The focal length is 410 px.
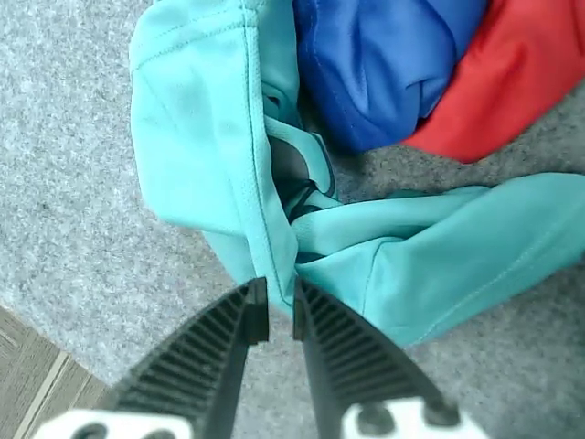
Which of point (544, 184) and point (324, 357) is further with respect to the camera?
point (544, 184)

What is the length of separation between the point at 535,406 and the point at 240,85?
20.7cm

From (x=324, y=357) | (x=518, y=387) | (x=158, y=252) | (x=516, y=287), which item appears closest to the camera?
(x=324, y=357)

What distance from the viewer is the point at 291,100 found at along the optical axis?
7.82 inches

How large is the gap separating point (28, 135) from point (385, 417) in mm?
288

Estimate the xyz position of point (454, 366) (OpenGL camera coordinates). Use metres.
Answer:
(0.084, -0.075, -0.213)

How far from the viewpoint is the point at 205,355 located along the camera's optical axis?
9.5 centimetres

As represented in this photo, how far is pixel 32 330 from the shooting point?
0.273 meters

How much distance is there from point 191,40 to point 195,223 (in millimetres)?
75

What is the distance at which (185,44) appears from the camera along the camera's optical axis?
16.9 centimetres

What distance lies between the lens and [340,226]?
0.192 metres

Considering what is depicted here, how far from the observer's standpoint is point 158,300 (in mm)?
254

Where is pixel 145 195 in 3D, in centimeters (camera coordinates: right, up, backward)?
(-6.7, 1.2, -19.0)

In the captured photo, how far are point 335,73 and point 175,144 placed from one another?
7.9cm

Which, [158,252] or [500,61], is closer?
[500,61]

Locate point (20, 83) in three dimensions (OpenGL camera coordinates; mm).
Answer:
(-178, 90, -272)

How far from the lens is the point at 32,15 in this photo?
26.9cm

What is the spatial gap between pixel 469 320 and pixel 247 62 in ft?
0.538

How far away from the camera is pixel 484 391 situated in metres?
0.209

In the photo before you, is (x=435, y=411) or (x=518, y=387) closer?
(x=435, y=411)

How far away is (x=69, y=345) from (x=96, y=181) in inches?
4.23

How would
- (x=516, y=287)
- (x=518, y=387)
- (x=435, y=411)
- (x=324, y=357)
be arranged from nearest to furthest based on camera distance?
(x=435, y=411) < (x=324, y=357) < (x=516, y=287) < (x=518, y=387)

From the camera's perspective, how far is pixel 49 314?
27.0 cm
